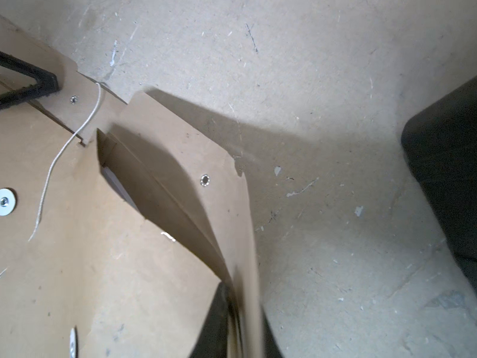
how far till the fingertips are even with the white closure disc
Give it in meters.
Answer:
~0.097 metres
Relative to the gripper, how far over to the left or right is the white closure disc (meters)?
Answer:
left: 0.220 metres
